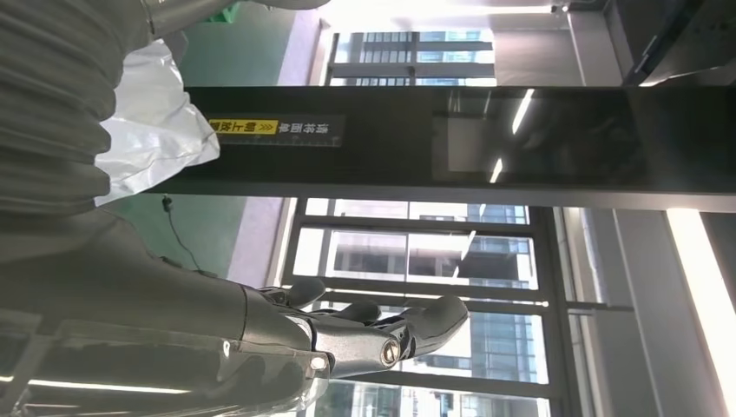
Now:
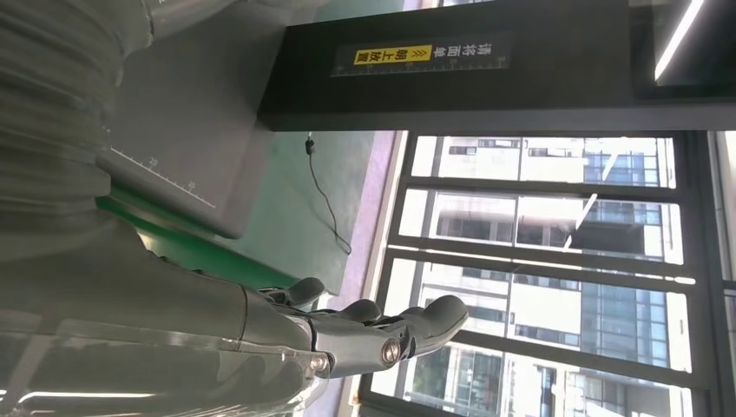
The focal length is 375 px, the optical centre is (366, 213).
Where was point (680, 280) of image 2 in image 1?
[537, 303]
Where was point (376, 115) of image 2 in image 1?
[223, 184]
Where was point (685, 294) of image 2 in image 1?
[541, 316]
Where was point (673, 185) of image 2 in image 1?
[528, 222]
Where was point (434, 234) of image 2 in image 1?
[332, 270]
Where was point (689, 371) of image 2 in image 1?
[547, 383]
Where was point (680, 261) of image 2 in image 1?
[536, 287]
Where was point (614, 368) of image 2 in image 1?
[492, 388]
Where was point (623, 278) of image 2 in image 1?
[497, 305]
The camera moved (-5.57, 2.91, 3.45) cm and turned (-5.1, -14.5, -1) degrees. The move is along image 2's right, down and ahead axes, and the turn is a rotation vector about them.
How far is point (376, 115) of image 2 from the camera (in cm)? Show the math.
Match in image 1: (223, 184)
Lens distortion: small
With the camera's turn undone = (223, 184) rotated by (5.1, 14.5, 1) degrees = (324, 151)
Shift in x = 324 - 376 = -52 px
Pixels from centre = 324 - 366 = -42 px
Depth = (focal length * move right - pixels from centre * move ahead) / shift = (375 * (-5.57) - (-42) * 3.45) / (-52) = (-2088.75 - (-144.9)) / (-52) = -1943.85 / (-52) = 37.4 cm
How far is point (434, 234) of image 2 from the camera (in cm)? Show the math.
Match in image 1: (332, 270)
Lens distortion: small
With the camera's turn undone = (332, 270) rotated by (5.1, 14.5, 1) degrees = (427, 237)
Shift in x = 427 - 434 = -7 px, too small to triangulate
Depth by eye: about 227.6 cm
